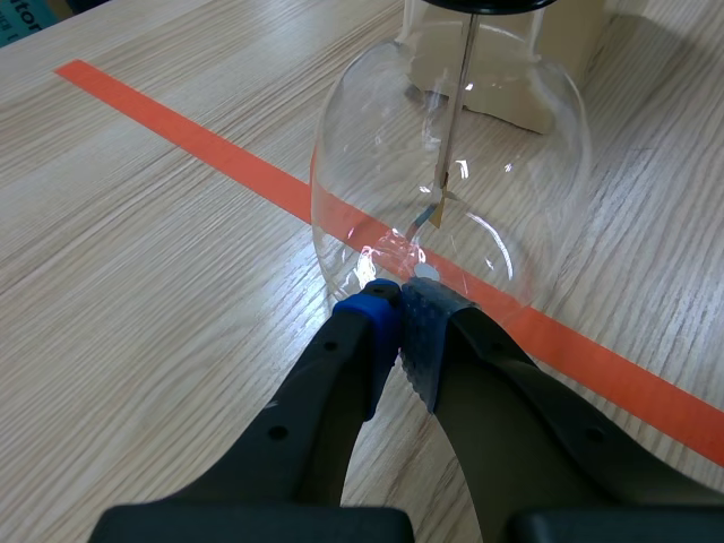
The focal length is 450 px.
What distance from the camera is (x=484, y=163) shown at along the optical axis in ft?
0.770

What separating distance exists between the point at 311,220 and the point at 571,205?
0.127 metres

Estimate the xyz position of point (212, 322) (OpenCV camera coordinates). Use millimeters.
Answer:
(-63, 17, 183)

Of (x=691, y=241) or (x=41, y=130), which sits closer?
(x=691, y=241)

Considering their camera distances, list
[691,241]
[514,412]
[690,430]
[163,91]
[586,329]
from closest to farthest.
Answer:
[514,412]
[690,430]
[586,329]
[691,241]
[163,91]

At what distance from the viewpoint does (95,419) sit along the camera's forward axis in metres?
0.161

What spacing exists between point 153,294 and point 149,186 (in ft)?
0.233

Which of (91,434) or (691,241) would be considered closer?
(91,434)

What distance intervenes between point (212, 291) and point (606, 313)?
166 mm

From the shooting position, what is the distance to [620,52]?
29.5cm

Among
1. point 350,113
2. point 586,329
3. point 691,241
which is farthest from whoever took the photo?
point 350,113

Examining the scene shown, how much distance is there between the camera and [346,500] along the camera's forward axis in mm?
144

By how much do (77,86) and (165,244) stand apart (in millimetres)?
166

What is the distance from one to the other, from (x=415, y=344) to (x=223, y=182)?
0.147m

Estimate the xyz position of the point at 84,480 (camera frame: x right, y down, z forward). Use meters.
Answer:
(-0.096, 0.068, 0.149)

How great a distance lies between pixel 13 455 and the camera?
0.507 feet

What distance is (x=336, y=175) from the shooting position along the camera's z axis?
23.1cm

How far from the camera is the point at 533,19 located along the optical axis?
213mm

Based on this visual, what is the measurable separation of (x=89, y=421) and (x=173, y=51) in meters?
0.262

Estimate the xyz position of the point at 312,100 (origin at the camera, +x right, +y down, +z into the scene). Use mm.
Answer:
(-33, -111, 270)

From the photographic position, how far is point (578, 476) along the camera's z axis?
0.073m

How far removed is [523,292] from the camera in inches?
7.39

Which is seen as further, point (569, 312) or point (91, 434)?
point (569, 312)
